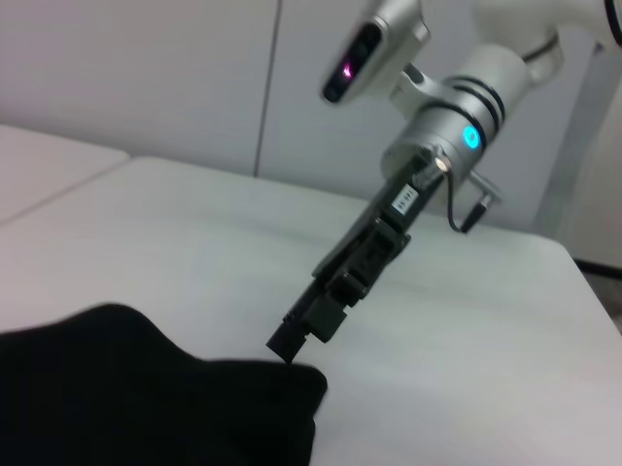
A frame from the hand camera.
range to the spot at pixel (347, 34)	77 cm
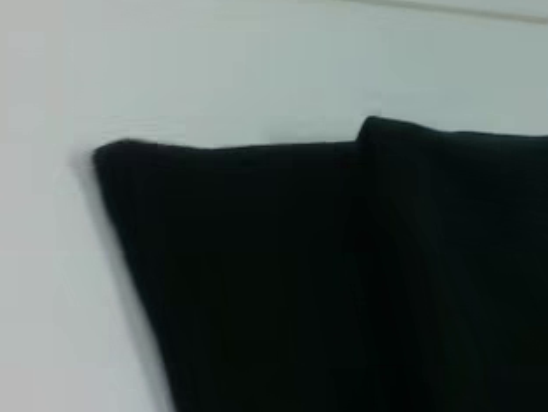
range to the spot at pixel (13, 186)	27 cm
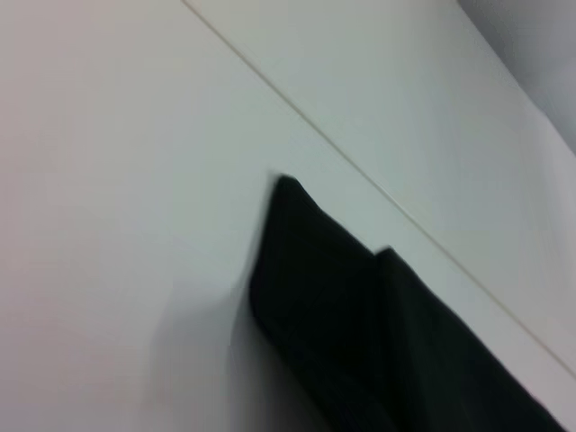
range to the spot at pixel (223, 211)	27 cm
